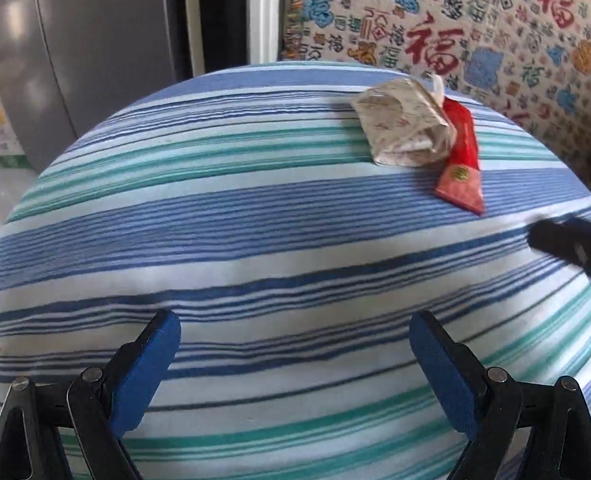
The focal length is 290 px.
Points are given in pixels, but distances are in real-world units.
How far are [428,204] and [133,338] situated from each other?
19.2 cm

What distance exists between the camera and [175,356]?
0.374ft

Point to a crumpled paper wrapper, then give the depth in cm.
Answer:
[402, 129], 18.8 cm

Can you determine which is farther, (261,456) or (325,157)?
(325,157)

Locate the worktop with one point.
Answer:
[249,250]

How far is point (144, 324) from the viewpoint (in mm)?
120

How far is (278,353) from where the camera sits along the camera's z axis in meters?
0.120

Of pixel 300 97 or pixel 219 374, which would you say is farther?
pixel 300 97

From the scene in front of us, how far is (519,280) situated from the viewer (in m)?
0.151

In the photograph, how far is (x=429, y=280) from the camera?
14.8cm

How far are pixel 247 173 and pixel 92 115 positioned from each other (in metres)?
0.731

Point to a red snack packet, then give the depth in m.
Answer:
(461, 165), 0.179 m

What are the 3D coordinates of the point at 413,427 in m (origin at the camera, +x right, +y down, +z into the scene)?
(0.052, 0.082, 0.101)

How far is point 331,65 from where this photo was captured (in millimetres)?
326

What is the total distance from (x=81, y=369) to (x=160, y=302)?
5.6 cm

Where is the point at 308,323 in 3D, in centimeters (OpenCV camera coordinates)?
(0.6, 3.8, 13.0)

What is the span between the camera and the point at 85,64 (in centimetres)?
47.3

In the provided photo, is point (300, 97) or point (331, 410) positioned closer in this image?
point (331, 410)

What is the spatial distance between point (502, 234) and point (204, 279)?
19.9 centimetres

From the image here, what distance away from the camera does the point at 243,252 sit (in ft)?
0.492
